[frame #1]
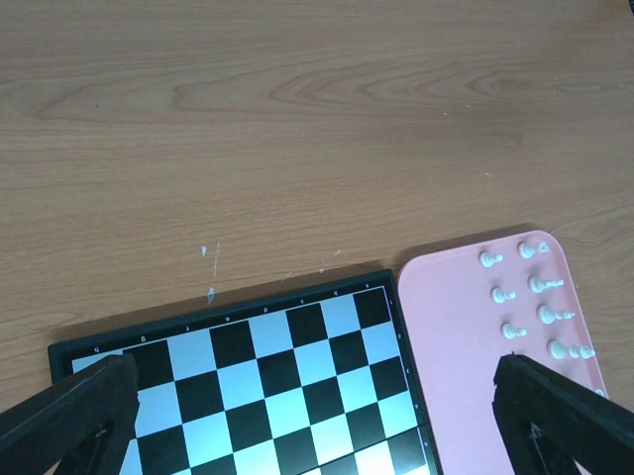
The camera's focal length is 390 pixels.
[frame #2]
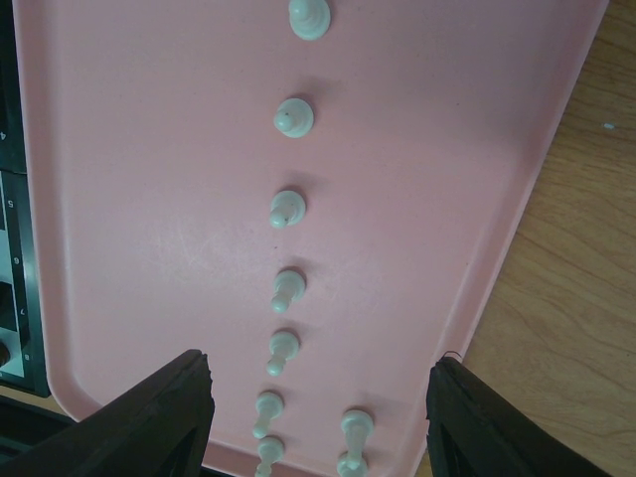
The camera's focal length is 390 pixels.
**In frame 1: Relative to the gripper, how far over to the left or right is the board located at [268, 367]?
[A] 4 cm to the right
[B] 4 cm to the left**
B

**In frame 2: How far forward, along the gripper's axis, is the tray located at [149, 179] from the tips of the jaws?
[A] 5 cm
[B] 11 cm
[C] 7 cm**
B

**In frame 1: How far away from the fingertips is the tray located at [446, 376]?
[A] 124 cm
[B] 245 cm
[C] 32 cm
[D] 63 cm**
C

